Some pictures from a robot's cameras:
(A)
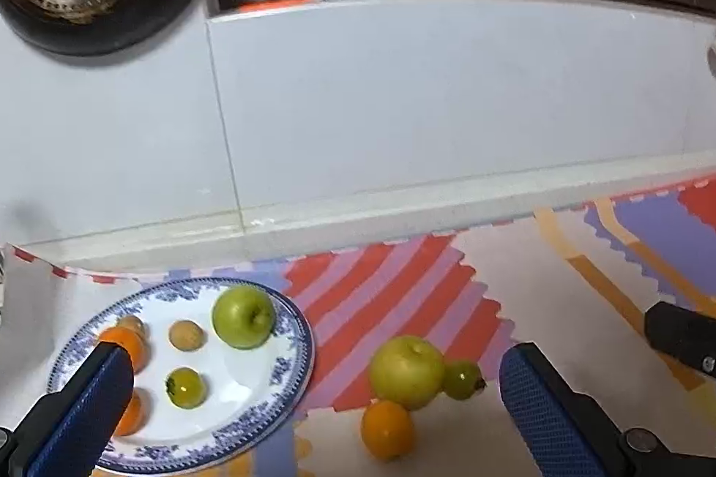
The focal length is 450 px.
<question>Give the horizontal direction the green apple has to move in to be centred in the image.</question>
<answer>right</answer>
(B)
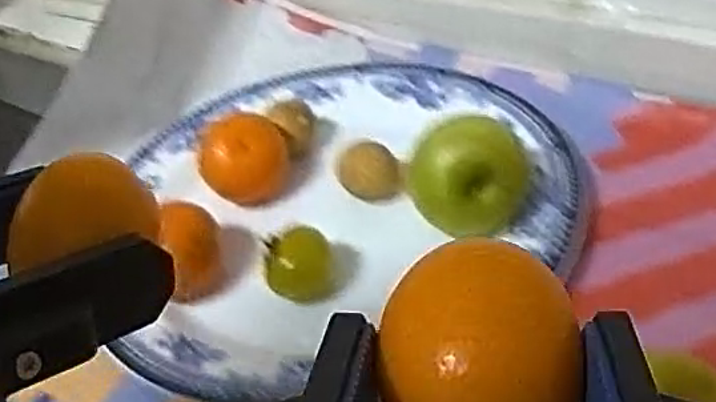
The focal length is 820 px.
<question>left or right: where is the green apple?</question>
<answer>right</answer>
